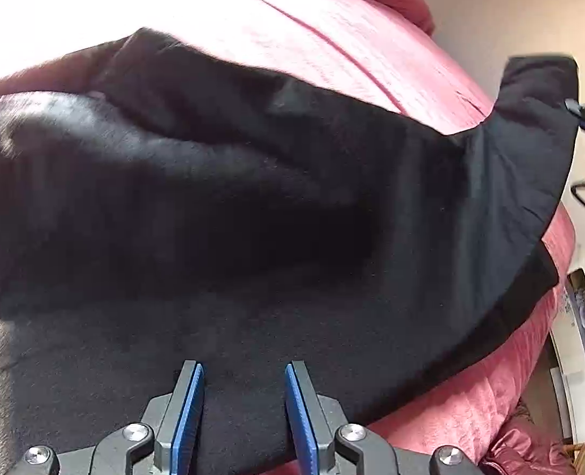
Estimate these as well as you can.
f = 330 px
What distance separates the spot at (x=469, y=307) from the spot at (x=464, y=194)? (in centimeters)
approx 8.1 cm
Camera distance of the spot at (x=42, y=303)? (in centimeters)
Somewhere near 10.4 cm.
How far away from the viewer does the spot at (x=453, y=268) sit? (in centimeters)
Depth: 19.7 cm.
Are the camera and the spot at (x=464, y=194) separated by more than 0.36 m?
nope
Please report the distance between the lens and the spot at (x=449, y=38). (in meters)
Somewhere near 1.554 m.
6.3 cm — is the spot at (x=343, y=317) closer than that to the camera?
nope
